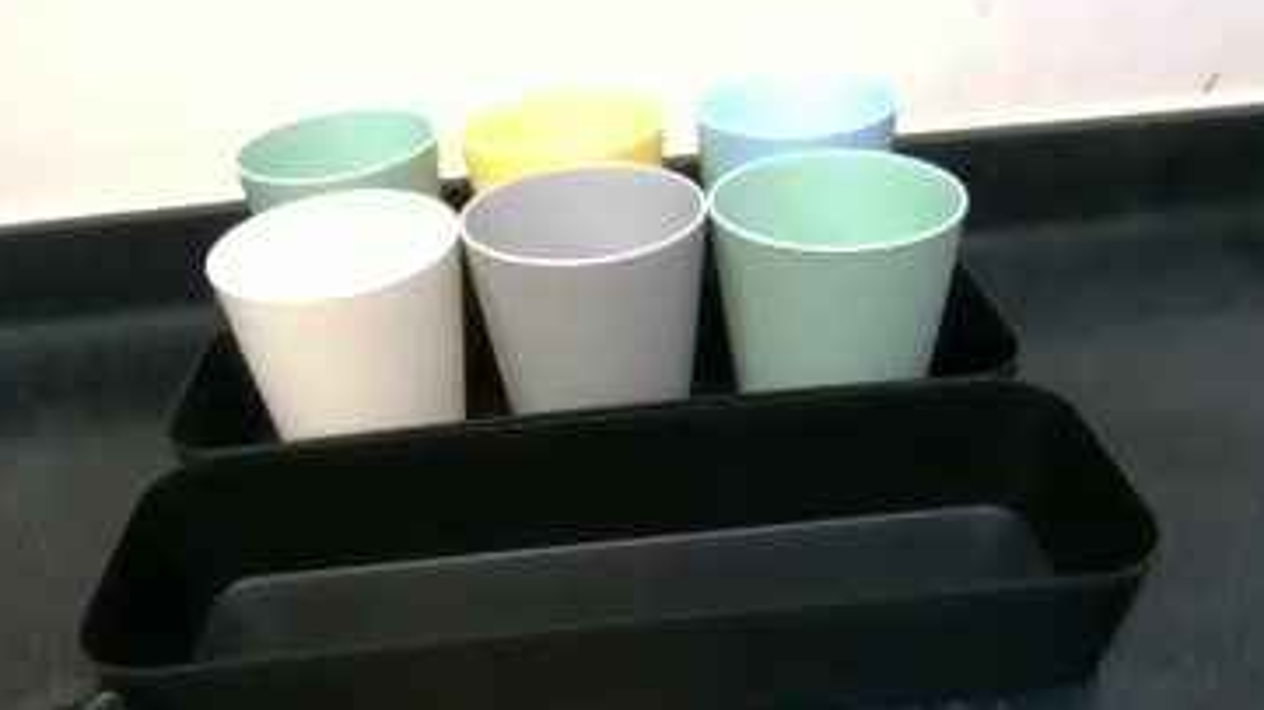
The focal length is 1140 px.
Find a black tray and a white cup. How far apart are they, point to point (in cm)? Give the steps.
Black tray: pixel (474, 582), depth ≈ 34.1 cm
White cup: pixel (372, 295), depth ≈ 32.4 cm
Gap in the image plane ≈ 8.8 cm
Depth gap = 34.1 - 32.4 = 1.7 cm
Distance = √(gap in the image plane² + depth gap²) = √(8.8² + 1.7²) = 9.0 cm
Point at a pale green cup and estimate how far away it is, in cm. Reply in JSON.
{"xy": [838, 218], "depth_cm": 37.6}
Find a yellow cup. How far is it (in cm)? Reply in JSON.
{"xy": [551, 131], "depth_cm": 44.5}
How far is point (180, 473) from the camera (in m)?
0.32
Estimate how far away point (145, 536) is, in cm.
31.2
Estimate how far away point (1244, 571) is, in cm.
32.2
